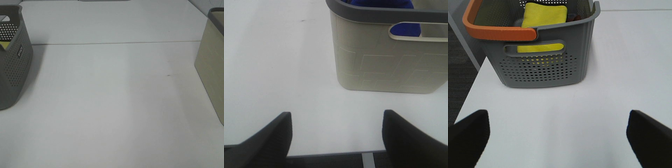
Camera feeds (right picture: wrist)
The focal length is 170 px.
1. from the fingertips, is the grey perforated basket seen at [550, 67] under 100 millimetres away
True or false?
false
